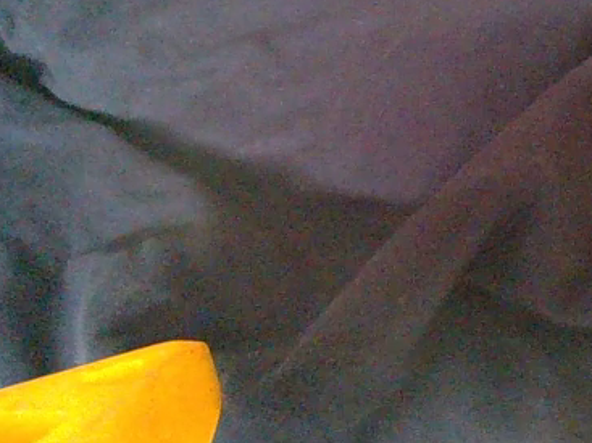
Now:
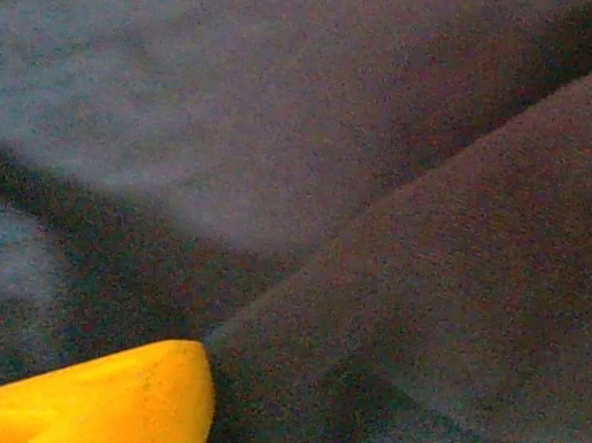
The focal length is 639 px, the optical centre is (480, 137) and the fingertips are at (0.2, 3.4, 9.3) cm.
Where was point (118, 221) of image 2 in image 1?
[252, 179]
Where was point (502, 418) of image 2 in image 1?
[576, 304]
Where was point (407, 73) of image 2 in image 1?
[482, 56]
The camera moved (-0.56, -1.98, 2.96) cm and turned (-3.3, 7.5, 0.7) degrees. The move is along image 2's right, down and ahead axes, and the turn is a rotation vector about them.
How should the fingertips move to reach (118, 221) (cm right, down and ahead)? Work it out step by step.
Same point in image 1: (252, 179)
Lens distortion: small
Without the rotation = (252, 179) rotated by (3.3, -7.5, -0.7) degrees = (153, 147)
Parallax in y = 147 - 221 = -74 px
Pixels from centre = 147 - 137 = 10 px
Depth = (focal length * move down - pixels from centre * move ahead) / parallax = (639 * (-1.98) - 10 * 2.96) / (-74) = (-1265.22 - 29.6) / (-74) = -1294.82 / (-74) = 17.5 cm
Right of the camera = (x - centre x) * depth / focal length = (118 - 480) * 17.5 / 639 = -9.9 cm
Down from the camera = (y - centre y) * depth / focal length = (221 - 137) * 17.5 / 639 = 2.3 cm
From the fingertips = (right, down, depth) - fingertips = (-9.9, 2.3, 17.5) - (0.2, 3.4, 9.3) = (-10.1, -1.1, 8.2) cm
Would closing now pinch that exact spot? no
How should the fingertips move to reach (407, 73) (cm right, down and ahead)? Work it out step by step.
Same point in image 1: (482, 56)
Lens distortion: small
Without the rotation = (482, 56) rotated by (3.3, -7.5, -0.7) degrees = (396, 18)
Parallax in y = 18 - 73 = -55 px
Pixels from centre = 18 - 137 = -119 px
Depth = (focal length * move down - pixels from centre * move ahead) / parallax = (639 * (-1.98) - (-119) * 2.96) / (-55) = (-1265.22 - (-352.24)) / (-55) = -912.98 / (-55) = 16.6 cm
Right of the camera = (x - centre x) * depth / focal length = (407 - 480) * 16.6 / 639 = -1.9 cm
Down from the camera = (y - centre y) * depth / focal length = (73 - 137) * 16.6 / 639 = -1.7 cm
From the fingertips = (right, down, depth) - fingertips = (-1.9, -1.7, 16.6) - (0.2, 3.4, 9.3) = (-2.1, -5.1, 7.3) cm
Would closing now pinch that exact spot? no
